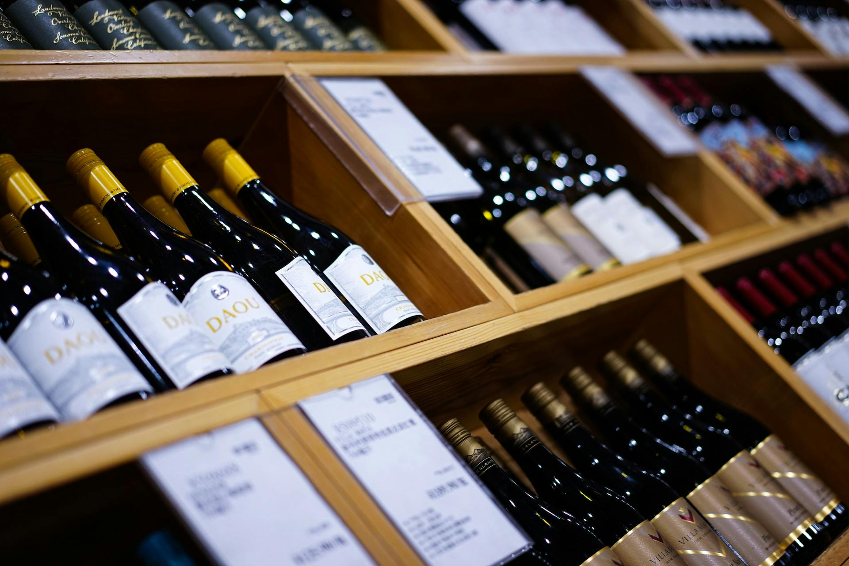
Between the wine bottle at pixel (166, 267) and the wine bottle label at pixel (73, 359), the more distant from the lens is the wine bottle.
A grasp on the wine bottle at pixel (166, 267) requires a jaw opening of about 8.0 centimeters.
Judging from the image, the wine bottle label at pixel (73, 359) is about 9.7 centimeters long.
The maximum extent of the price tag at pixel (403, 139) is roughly 22.0 centimeters.
